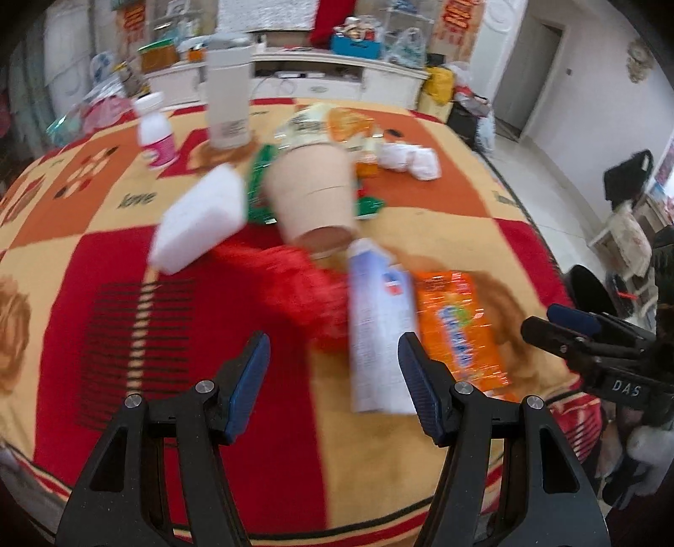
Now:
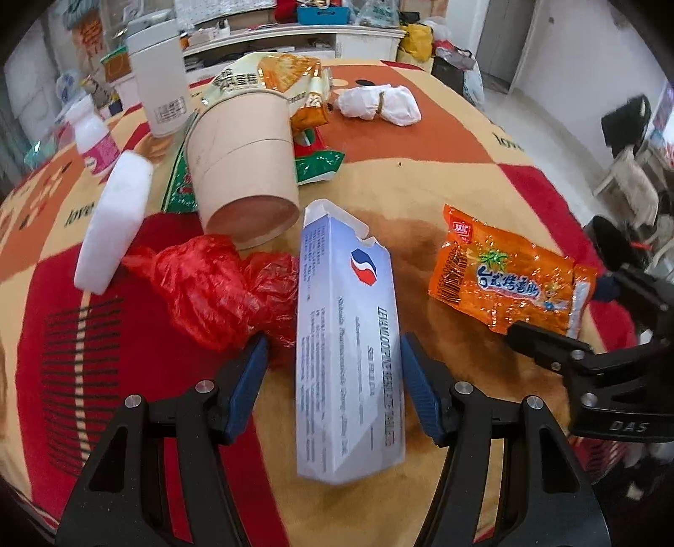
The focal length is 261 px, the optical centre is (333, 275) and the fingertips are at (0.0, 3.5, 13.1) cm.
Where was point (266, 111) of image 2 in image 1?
[337, 163]
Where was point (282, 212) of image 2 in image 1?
[342, 239]
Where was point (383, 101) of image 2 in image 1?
[411, 159]
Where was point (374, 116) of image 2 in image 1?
[403, 169]
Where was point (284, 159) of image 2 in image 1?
[347, 201]
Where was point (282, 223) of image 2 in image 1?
[340, 246]
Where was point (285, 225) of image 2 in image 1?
[340, 247]
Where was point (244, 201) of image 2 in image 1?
[324, 229]
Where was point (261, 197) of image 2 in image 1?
[336, 228]
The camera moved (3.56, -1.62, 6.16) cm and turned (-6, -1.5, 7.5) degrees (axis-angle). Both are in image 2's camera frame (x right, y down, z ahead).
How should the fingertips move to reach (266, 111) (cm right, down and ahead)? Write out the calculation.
Same point in image 1: (337, 163)
Lens distortion: too large to triangulate
Depth ≈ 12.7 cm
Right of the camera ≈ -3.9 cm
Down from the camera ≈ -9.6 cm
Offset = (right, down, depth) − fingertips = (-3.9, -9.6, 12.7) − (0.0, 3.5, 13.1) = (-3.9, -13.1, -0.4) cm
Is that point where the fingertips would close? no
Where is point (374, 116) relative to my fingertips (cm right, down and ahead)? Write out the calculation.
Same point in image 1: (403, 169)
Lens distortion: noticeable, but triangulation still works here
Corrected for the turn = (403, 169) rotated by (6, 1.5, -7.5) degrees = (397, 125)
Disparity in x = 397 − 374 = 23 px
Pixels from centre = 397 − 333 = 64 px
Depth = (focal length × move right − pixels from centre × move ahead) ÷ disparity = (261 × 3.56 − 64 × 6.16) ÷ 23 = (929.16 − 394.24) ÷ 23 = 534.92 ÷ 23 = 23.3 cm
Right of the camera ≈ 4.2 cm
Down from the camera ≈ -16.6 cm
Offset = (right, down, depth) − fingertips = (4.2, -16.6, 23.3) − (0.0, 3.5, 13.1) = (4.2, -20.1, 10.2) cm
Is that point where the fingertips would close? no
